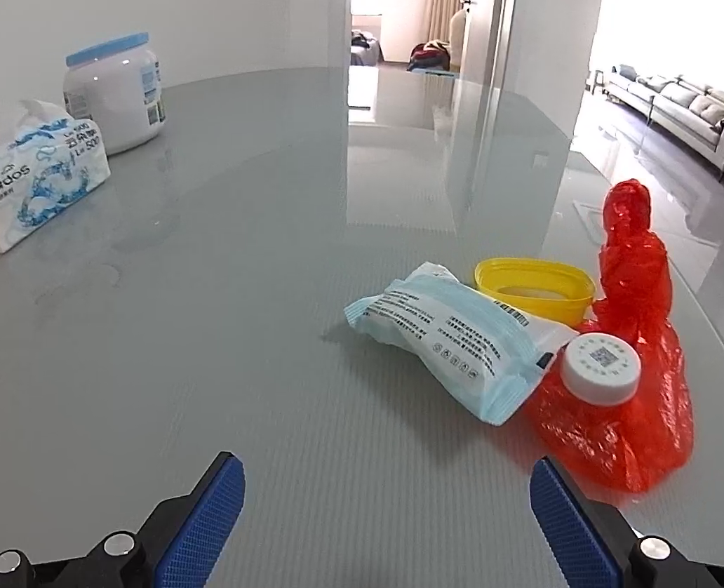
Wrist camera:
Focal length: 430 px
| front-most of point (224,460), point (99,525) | point (224,460) |
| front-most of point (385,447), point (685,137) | point (385,447) |
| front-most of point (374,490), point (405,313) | point (374,490) |
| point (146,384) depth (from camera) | 207 millimeters |
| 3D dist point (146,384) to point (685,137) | 5139 millimeters |
